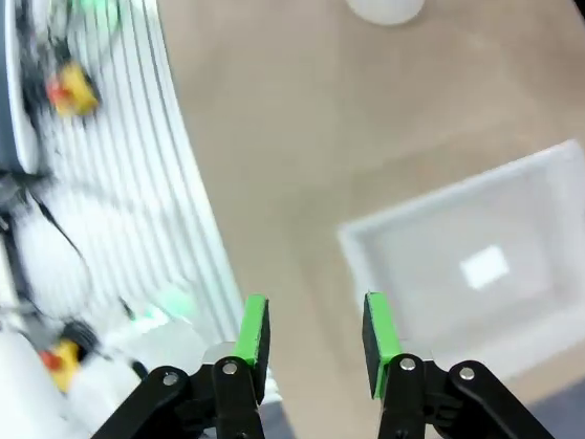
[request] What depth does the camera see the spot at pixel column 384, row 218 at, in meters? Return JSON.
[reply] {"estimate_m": 0.435}
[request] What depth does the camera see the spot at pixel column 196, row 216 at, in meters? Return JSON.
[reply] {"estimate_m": 0.626}
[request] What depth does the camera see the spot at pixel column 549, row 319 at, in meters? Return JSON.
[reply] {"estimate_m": 0.392}
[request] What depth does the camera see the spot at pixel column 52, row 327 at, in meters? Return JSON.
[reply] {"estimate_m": 0.687}
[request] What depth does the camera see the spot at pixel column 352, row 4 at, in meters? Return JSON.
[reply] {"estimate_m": 0.434}
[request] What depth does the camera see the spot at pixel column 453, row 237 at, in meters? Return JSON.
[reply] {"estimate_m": 0.421}
